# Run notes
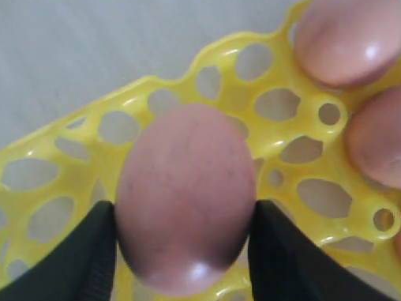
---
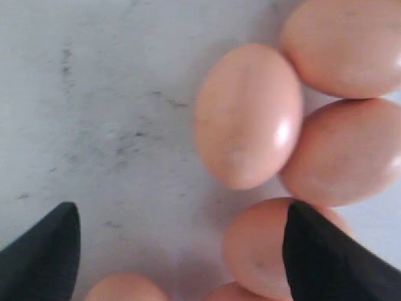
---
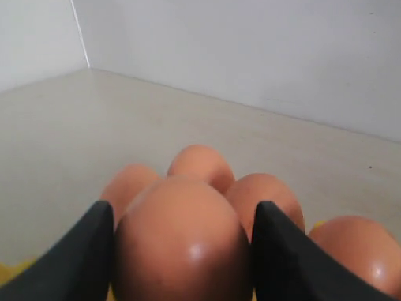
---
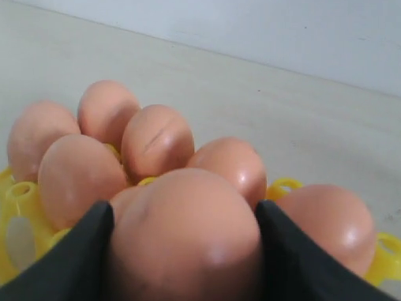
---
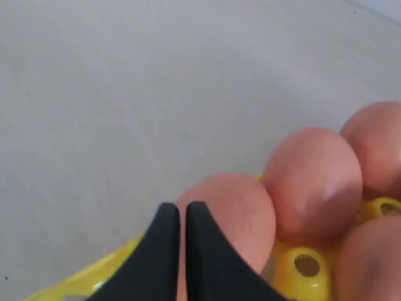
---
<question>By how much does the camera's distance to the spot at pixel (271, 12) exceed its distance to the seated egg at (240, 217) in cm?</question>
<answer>About 24.3 centimetres.</answer>
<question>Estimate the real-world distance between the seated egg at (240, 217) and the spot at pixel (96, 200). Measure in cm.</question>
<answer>About 12.2 centimetres, straight-line.</answer>
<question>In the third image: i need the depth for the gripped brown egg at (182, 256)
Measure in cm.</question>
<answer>It's 10.2 centimetres away.</answer>
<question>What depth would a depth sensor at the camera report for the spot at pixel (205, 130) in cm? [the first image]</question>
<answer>11.1 centimetres.</answer>
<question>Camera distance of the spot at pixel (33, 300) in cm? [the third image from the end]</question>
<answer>Looks like 7.0 centimetres.</answer>
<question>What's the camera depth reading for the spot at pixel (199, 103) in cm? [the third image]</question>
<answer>Its depth is about 54.3 centimetres.</answer>
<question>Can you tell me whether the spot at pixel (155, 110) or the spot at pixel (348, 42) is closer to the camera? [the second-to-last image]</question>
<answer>The spot at pixel (155, 110), I think.</answer>
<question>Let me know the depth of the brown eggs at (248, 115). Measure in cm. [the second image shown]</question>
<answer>Close to 13.5 centimetres.</answer>
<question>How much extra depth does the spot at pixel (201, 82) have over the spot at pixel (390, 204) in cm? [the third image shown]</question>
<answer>Just about 28.3 centimetres.</answer>
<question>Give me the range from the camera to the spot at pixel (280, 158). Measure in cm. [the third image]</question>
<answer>Estimated at 36.5 centimetres.</answer>
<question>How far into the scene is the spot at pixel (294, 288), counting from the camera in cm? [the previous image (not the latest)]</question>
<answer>Estimated at 8.7 centimetres.</answer>
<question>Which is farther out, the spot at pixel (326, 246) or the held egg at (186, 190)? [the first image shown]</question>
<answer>The spot at pixel (326, 246) is deeper.</answer>
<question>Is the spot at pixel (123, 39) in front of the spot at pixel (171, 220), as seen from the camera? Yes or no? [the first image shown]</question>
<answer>no</answer>
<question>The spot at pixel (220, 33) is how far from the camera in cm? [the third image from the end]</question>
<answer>Close to 49.1 centimetres.</answer>
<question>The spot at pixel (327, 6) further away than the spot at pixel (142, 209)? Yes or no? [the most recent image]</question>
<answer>yes</answer>
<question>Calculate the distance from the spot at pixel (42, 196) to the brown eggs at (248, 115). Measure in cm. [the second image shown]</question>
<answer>Close to 10.3 centimetres.</answer>
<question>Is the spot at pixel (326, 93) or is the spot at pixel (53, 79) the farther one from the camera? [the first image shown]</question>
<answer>I'd go with the spot at pixel (53, 79).</answer>
